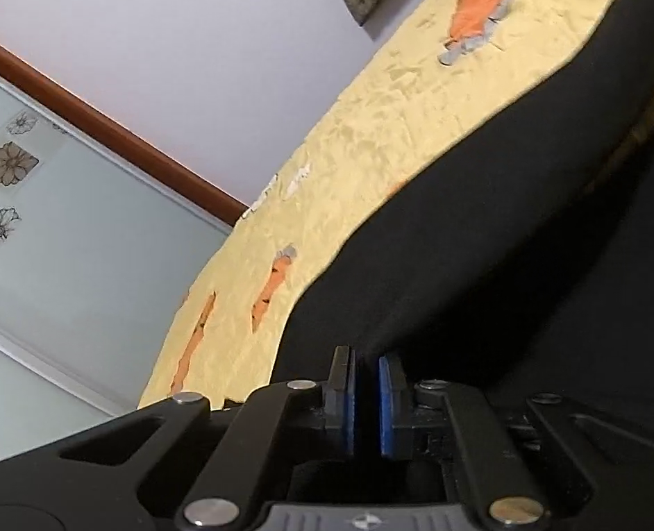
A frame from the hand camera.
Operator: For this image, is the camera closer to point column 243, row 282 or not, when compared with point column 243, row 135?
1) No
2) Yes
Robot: 2
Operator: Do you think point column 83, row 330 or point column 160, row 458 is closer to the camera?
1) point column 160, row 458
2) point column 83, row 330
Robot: 1
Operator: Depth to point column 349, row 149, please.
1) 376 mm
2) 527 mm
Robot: 2
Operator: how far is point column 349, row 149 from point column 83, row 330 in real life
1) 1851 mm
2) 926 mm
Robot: 2
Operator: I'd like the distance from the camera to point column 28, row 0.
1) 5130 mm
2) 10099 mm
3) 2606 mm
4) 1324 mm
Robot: 4
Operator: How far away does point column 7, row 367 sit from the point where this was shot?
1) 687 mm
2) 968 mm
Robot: 2
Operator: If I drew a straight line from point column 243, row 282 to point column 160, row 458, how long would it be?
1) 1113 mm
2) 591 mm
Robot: 2
